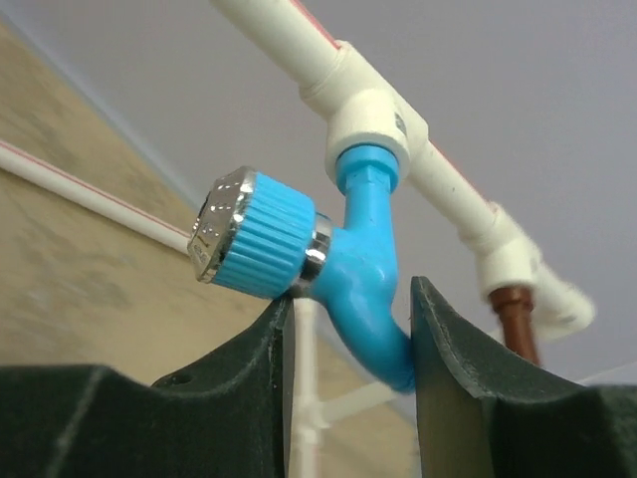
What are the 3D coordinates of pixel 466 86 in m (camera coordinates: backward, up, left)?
(-0.484, 0.176, -0.170)

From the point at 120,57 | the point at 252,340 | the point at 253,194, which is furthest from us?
the point at 120,57

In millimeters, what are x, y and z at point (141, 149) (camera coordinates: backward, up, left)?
(-641, 126, 249)

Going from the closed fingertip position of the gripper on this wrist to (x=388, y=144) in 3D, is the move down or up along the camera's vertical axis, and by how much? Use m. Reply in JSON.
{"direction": "up", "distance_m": 0.056}

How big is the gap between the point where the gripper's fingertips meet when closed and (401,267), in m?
0.50

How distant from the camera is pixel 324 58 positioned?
17.9cm

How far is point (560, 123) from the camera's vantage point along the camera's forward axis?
46.6 centimetres

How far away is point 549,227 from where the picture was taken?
0.54 m

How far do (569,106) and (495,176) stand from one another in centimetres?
11.5

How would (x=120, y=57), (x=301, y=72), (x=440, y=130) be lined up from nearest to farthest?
1. (x=301, y=72)
2. (x=440, y=130)
3. (x=120, y=57)

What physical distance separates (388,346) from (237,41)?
541 millimetres

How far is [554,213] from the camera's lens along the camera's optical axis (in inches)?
20.59

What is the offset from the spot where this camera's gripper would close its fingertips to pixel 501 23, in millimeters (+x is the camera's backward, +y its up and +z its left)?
(-286, 243, -178)

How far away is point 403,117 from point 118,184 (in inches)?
19.21

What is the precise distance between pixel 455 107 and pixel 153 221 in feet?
1.29

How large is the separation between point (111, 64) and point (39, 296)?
33.9 cm

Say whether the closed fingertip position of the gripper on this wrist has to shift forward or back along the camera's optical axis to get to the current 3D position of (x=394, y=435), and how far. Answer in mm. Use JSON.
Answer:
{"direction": "back", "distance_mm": 96}

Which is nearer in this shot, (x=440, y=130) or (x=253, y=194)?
(x=253, y=194)

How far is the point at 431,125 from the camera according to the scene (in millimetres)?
521

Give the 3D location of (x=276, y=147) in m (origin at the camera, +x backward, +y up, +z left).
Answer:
(-0.600, 0.124, 0.056)

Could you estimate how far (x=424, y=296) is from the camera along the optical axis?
4.83 inches

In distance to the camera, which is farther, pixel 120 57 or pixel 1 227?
pixel 120 57

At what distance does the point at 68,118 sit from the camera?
591 millimetres

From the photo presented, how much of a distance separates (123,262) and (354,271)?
45.0 centimetres

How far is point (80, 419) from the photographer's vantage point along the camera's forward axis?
34 millimetres

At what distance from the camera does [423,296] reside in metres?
0.12
